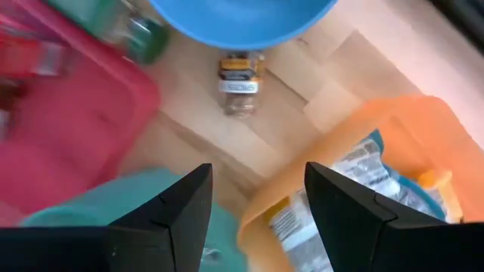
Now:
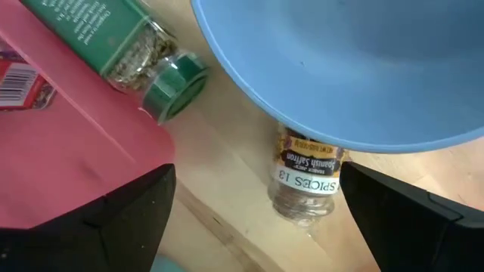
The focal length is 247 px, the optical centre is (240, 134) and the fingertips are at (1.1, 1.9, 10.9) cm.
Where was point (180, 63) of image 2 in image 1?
[146, 23]
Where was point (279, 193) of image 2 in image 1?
[225, 101]
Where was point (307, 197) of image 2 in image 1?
[239, 97]
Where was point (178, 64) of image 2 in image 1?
[145, 24]
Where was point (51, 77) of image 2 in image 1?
[73, 39]
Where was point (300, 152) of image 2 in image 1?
[227, 67]
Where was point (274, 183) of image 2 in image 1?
[220, 94]
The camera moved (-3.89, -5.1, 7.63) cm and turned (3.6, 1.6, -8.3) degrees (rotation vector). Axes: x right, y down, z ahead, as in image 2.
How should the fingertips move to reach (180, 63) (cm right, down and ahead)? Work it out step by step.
In image 1: (146, 23)
Lens distortion: small
Without the rotation = (146, 23) rotated by (-3.6, -1.6, 8.3) degrees = (156, 28)
Parallax in y = 28 - 63 = -35 px
Pixels from centre = 28 - 134 = -106 px
Depth = (focal length * move down - pixels from centre * move ahead) / parallax = (247 * (-5.1) - (-106) * 7.63) / (-35) = (-1259.7 - (-808.78)) / (-35) = -450.92 / (-35) = 12.9 cm
Right of the camera = (x - centre x) * depth / focal length = (180 - 240) * 12.9 / 247 = -3.1 cm
Down from the camera = (y - centre y) * depth / focal length = (63 - 134) * 12.9 / 247 = -3.7 cm
Offset = (right, down, depth) - fingertips = (-3.1, -3.7, 12.9) - (1.1, 1.9, 10.9) = (-4.2, -5.6, 2.0) cm
Would closing now pinch that exact spot? no
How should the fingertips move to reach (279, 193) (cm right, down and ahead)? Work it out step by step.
In image 1: (225, 101)
Lens distortion: small
Without the rotation = (225, 101) rotated by (-3.6, -1.6, 8.3) degrees = (222, 114)
Parallax in y = 114 - 193 = -79 px
Pixels from centre = 114 - 134 = -20 px
Depth = (focal length * move down - pixels from centre * move ahead) / parallax = (247 * (-5.1) - (-20) * 7.63) / (-79) = (-1259.7 - (-152.6)) / (-79) = -1107.1 / (-79) = 14.0 cm
Right of the camera = (x - centre x) * depth / focal length = (279 - 240) * 14.0 / 247 = 2.2 cm
Down from the camera = (y - centre y) * depth / focal length = (193 - 134) * 14.0 / 247 = 3.3 cm
Offset = (right, down, depth) - fingertips = (2.2, 3.3, 14.0) - (1.1, 1.9, 10.9) = (1.1, 1.4, 3.1) cm
Would closing now pinch that exact spot? no
